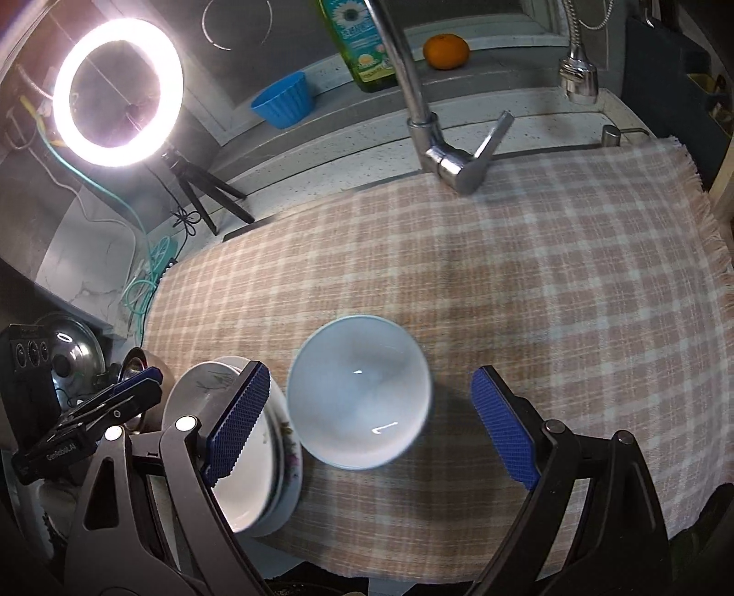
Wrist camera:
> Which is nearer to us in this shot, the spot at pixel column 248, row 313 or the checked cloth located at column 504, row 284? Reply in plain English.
The nearer one is the checked cloth located at column 504, row 284.
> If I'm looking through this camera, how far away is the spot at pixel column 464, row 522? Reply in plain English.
Approximately 15.5 centimeters.
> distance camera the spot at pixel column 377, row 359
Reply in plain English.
About 21.3 centimeters from the camera.
